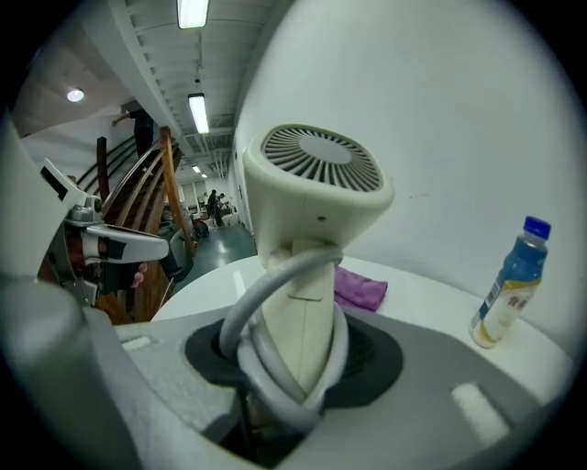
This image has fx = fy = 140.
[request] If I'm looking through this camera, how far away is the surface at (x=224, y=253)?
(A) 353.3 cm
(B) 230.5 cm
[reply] B
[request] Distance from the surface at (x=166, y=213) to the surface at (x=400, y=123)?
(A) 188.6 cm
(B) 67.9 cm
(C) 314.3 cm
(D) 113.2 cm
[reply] C
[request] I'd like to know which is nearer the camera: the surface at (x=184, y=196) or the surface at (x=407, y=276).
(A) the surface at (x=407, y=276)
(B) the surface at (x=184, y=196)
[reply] A
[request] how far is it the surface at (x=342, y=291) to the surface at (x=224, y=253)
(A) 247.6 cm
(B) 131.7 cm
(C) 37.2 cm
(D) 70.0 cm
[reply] A
